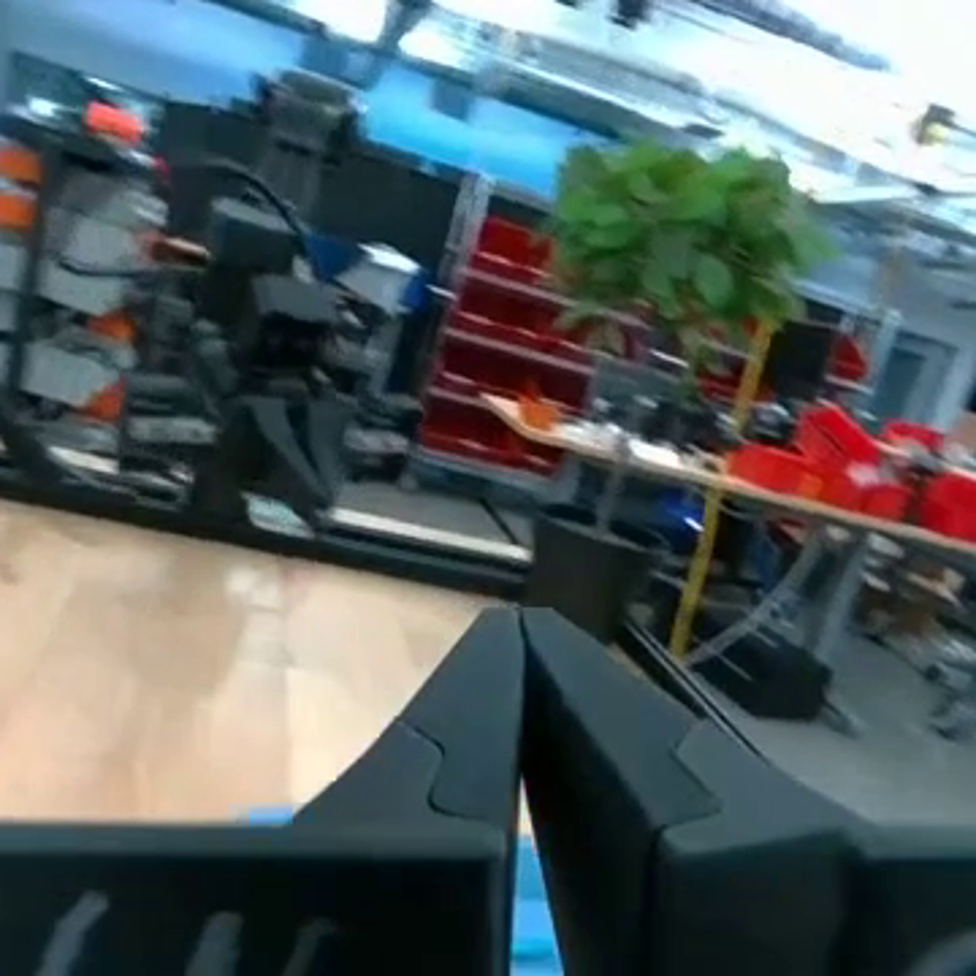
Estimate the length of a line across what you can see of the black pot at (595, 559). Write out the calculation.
True size ≈ 9.0 cm
Opposite edges: (535, 540), (636, 591)
Size in the image = √((636 − 535)² + (591 − 540)²) = 113 px
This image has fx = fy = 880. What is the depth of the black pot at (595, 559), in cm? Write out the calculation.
Depth = focal length × true size / size in the image = 880 × 9.0 / 113 = 70.1 cm
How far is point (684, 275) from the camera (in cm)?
60.6
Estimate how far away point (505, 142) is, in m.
4.675
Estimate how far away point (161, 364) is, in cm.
48.3
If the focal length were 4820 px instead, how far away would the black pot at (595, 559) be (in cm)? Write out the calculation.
Depth = focal length × true size / size in the image = 4820 × 9.0 / 113 = 383.9 cm
